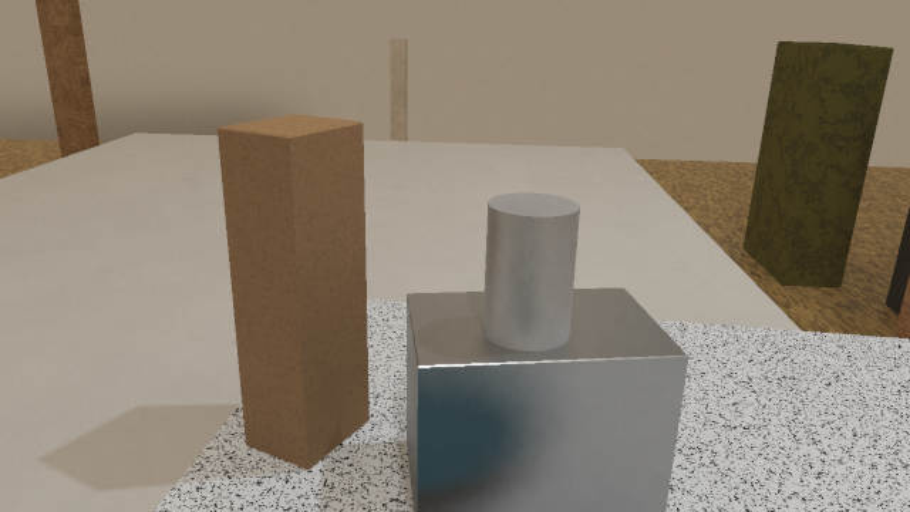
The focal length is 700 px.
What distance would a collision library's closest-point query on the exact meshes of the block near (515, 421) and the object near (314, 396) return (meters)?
0.025
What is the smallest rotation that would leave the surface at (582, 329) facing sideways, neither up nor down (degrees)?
90
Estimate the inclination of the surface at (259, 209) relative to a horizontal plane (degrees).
90
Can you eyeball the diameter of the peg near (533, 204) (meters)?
0.035
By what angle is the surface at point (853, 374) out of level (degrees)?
0
